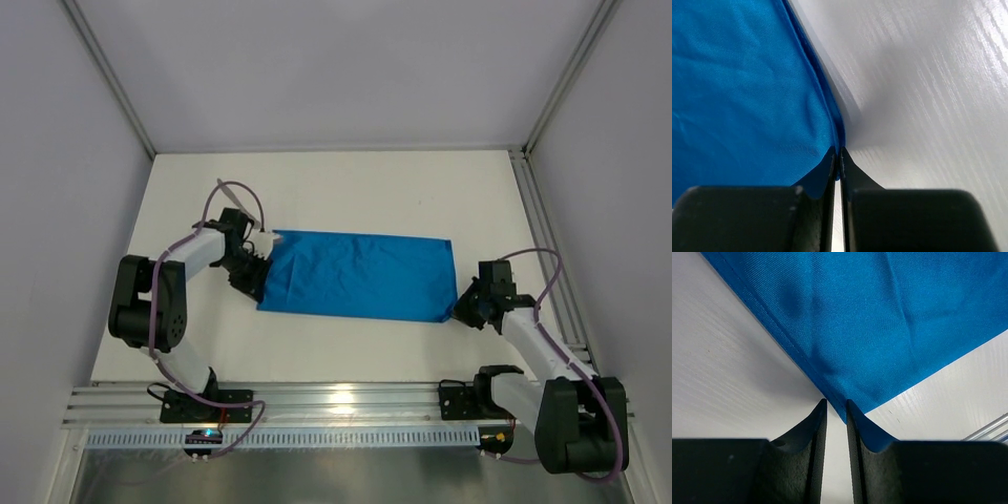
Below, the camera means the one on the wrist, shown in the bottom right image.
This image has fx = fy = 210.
[request] Estimate how far the napkin @ (882, 320) sits to the left or right of the gripper tips.
[reply] Taken left-right from the claw, the napkin @ (882, 320) is located 29 mm to the right.
[request] Suppose you drive the end effector forward by 10 mm. Would you still come up short of the napkin @ (882, 320)? True or false?
[reply] True
